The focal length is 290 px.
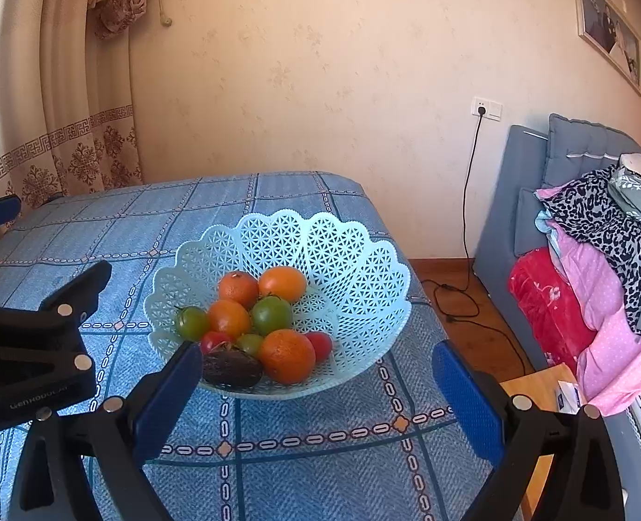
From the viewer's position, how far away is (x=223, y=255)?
291 millimetres

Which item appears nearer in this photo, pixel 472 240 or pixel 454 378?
pixel 454 378

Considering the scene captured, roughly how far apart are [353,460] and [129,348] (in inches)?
8.68

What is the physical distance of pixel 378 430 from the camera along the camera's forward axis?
0.572 feet

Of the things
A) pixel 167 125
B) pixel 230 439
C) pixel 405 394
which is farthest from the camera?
pixel 167 125

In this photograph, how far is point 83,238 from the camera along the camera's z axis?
1.173 ft

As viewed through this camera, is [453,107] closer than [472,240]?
Yes

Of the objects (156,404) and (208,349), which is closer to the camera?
(156,404)

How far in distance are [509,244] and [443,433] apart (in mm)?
1347

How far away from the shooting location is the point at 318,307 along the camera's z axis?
27.0cm

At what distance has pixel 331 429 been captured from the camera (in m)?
0.173

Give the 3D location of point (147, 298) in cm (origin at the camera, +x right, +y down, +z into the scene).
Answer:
(-14.0, 3.0, 19.9)

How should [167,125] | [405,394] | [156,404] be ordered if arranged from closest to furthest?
1. [156,404]
2. [405,394]
3. [167,125]

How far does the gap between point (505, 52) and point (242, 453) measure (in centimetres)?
160.2

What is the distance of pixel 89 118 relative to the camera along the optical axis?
1.914 feet

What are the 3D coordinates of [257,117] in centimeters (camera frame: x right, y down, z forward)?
(-24.9, -57.1, 101.9)

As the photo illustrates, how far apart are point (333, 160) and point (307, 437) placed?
3.698ft

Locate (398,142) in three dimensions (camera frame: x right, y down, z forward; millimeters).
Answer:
(335, -505, 1126)

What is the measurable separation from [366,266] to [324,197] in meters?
0.222

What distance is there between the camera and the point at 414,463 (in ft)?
0.502

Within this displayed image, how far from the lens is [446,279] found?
4.886 feet

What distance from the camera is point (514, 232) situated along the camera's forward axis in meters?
1.162

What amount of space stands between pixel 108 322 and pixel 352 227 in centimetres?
28.3
